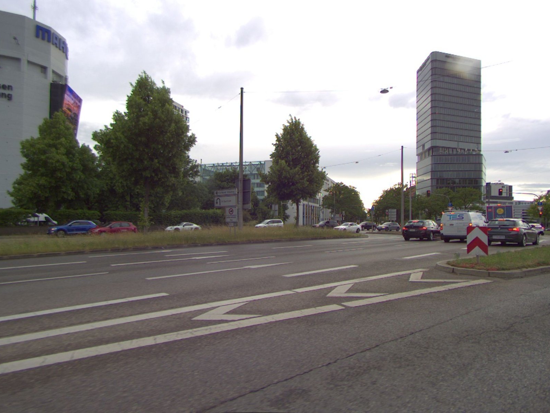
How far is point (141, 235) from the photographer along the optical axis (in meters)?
17.9

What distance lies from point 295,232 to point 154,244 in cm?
1174

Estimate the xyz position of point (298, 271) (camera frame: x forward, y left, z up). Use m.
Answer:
(8.35, -0.57, -1.54)

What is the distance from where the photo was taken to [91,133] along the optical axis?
17500 mm

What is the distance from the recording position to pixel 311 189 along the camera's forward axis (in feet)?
96.0

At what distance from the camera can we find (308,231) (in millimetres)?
27165

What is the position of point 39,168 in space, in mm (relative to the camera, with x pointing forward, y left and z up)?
(33776, 24313, 3805)

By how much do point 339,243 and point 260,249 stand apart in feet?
15.5

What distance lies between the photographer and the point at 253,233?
23.0 metres

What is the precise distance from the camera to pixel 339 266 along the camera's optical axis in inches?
365

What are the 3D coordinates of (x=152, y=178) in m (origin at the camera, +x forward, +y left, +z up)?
(20.53, 7.55, 1.64)

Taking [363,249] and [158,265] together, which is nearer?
[158,265]

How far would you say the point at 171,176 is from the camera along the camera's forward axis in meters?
20.0

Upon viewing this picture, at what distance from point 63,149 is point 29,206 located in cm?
671

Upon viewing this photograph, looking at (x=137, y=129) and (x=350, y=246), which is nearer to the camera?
(x=350, y=246)

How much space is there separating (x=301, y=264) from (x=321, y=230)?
19.4 meters

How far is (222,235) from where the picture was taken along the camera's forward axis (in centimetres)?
2147

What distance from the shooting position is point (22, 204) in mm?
33285

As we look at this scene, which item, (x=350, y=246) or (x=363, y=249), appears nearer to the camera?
(x=363, y=249)

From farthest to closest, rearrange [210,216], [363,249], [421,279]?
[210,216], [363,249], [421,279]

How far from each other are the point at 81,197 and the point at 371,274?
45.8m

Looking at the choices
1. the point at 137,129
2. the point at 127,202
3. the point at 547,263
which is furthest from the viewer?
the point at 127,202

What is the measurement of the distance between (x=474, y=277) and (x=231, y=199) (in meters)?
16.8
